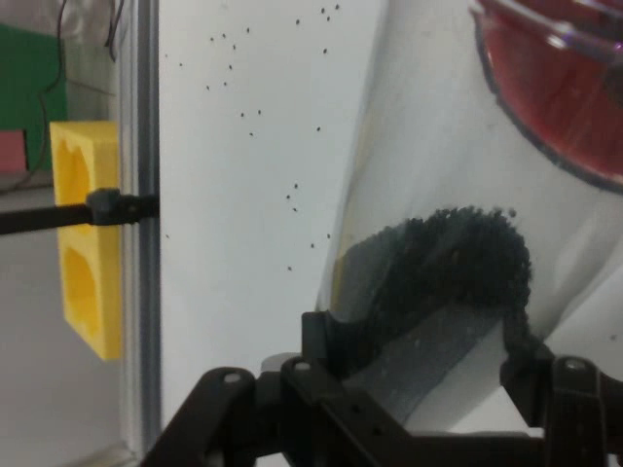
**Question:** Find the depth of the spot at 184,215.
**Answer:** 0.547 m

**Question:** Find the depth of the spot at 32,424.
**Answer:** 1.075 m

**Question:** Find the depth of the spot at 198,237.
**Answer:** 0.533 m

**Question:** Find the depth of the spot at 130,353.
**Answer:** 0.813 m

**Question:** Find the depth of the spot at 130,433.
**Answer:** 0.861 m

**Question:** Find the depth of the spot at 26,362.
**Answer:** 1.258 m

